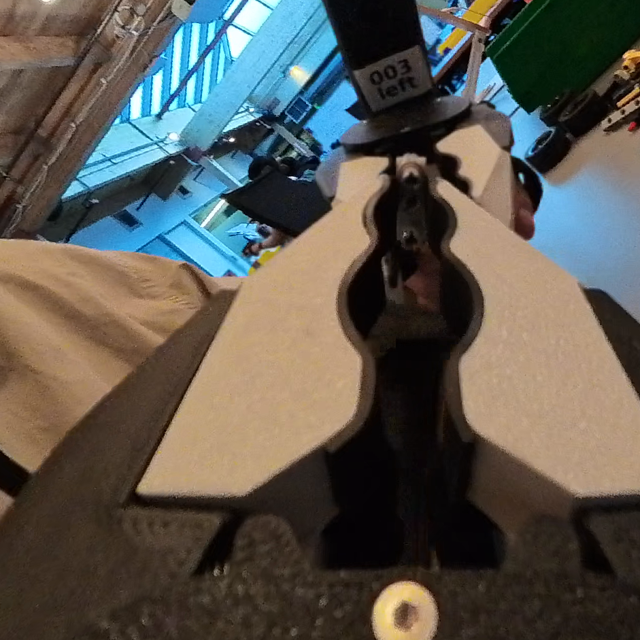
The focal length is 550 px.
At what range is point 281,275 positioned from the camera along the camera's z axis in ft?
0.33

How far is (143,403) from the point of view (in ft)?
0.27

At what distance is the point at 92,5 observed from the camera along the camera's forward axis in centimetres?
477.7

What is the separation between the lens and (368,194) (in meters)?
0.12

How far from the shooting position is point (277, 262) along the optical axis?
0.10 m

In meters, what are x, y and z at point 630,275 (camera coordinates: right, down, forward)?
(0.165, -0.024, 0.268)

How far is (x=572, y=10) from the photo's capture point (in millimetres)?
504

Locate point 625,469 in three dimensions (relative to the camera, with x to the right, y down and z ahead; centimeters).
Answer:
(3.7, 1.8, 6.4)

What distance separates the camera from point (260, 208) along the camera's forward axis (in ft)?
4.74

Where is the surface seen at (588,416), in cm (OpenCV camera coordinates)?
(3.6, 1.2, 7.0)

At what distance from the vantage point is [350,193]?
230mm

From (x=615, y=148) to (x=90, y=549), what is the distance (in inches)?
17.22

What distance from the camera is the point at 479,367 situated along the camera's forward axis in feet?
0.26
